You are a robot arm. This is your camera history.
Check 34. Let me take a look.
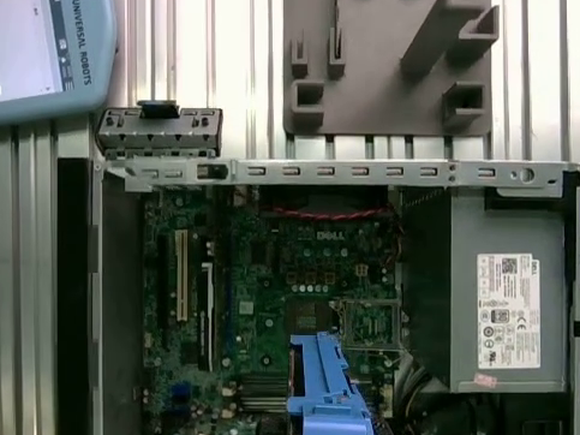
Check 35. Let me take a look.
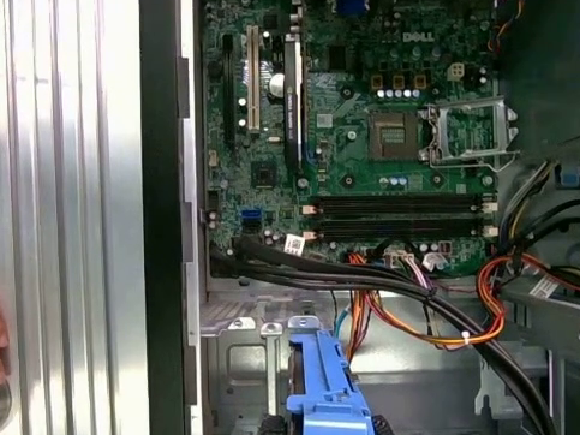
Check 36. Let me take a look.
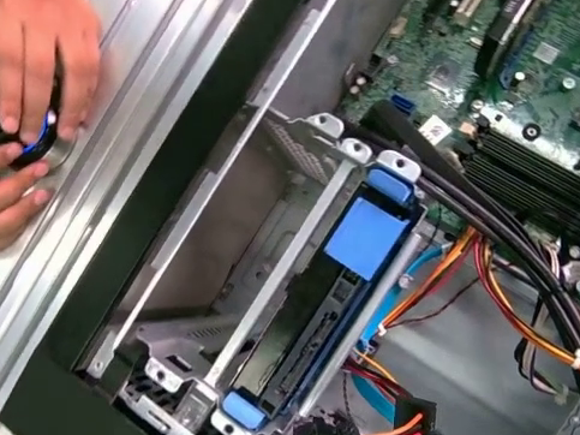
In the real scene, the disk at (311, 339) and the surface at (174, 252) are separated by 6.5 cm, point to point.
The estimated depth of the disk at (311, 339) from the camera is 18.8 cm.
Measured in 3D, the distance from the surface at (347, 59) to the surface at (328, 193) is 15.4 cm.
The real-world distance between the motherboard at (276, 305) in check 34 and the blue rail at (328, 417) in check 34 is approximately 32.8 cm.
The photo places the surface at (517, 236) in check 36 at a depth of 24.6 cm.
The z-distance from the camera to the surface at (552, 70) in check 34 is 48.2 cm.
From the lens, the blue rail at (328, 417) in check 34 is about 12.8 cm away.
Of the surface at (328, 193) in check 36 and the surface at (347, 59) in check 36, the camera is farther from the surface at (347, 59) in check 36.
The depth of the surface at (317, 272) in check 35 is 33.1 cm.
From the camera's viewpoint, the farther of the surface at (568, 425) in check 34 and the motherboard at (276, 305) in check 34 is the motherboard at (276, 305) in check 34.
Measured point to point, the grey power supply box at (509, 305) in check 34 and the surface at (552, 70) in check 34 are 29.2 cm apart.
